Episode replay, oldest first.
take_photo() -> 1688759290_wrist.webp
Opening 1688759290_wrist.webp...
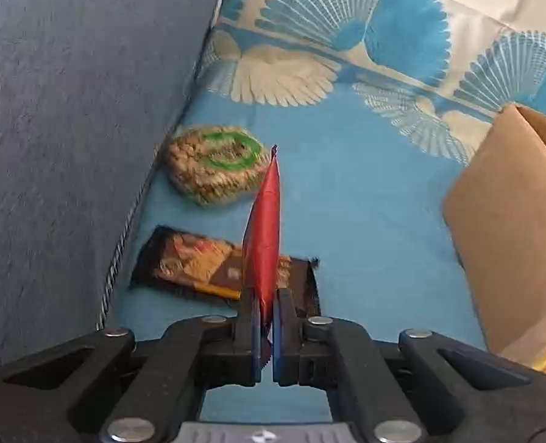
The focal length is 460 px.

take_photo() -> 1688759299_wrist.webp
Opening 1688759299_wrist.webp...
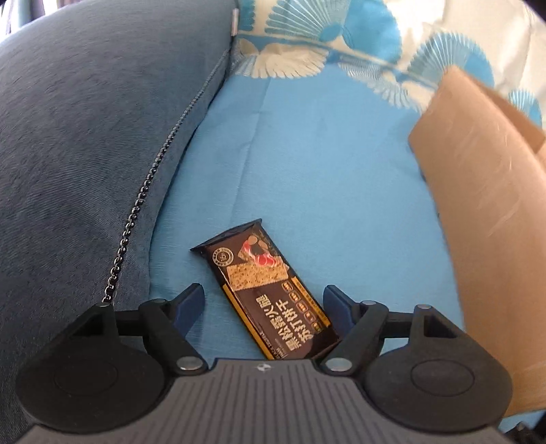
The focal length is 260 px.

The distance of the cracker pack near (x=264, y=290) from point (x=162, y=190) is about 115 millimeters.
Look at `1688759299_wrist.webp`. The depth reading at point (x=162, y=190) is 190 millimeters.
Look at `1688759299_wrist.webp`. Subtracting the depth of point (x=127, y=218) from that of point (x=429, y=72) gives 243 millimeters.
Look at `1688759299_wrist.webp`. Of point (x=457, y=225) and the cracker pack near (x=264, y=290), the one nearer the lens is the cracker pack near (x=264, y=290).
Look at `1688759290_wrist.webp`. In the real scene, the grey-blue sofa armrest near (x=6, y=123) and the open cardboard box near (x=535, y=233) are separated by 323 millimeters, point to point.
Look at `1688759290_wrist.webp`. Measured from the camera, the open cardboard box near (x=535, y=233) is 289 millimeters away.
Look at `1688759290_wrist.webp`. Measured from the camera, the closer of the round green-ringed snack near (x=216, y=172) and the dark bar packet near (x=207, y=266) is the dark bar packet.
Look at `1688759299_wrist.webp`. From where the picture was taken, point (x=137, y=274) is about 143 millimeters away.
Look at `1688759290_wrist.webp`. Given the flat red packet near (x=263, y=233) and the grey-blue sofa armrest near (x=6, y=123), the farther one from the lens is the flat red packet.
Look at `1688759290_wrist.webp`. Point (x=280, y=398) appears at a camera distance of 241 millimeters.
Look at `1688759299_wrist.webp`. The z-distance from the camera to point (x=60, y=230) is 79 millimeters.
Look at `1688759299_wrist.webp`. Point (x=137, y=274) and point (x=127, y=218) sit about 35 millimeters from each other.
